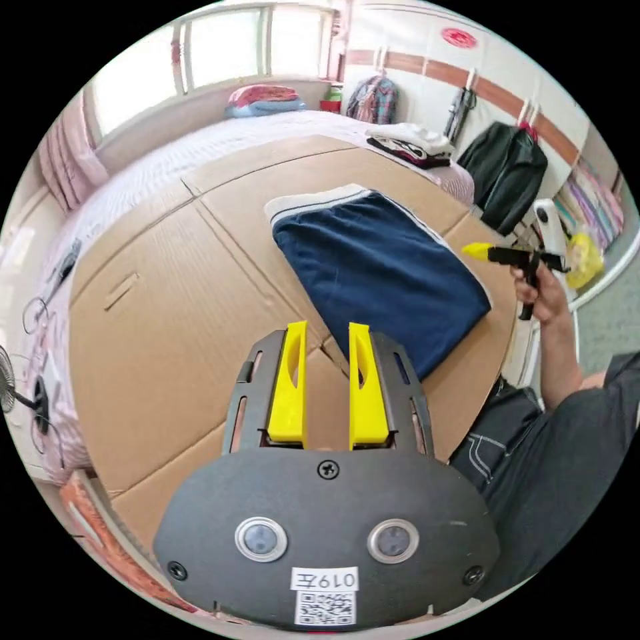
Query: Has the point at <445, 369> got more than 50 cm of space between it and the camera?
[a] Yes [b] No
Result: b
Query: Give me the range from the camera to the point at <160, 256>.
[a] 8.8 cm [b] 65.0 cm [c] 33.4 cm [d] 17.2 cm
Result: c
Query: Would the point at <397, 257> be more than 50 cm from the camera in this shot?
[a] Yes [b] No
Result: b
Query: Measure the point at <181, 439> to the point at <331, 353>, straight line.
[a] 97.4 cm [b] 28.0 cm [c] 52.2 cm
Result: b
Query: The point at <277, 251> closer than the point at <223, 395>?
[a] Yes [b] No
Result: b
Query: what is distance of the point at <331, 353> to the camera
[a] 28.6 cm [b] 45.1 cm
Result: a
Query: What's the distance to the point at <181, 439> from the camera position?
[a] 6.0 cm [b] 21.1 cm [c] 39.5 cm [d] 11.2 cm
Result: b
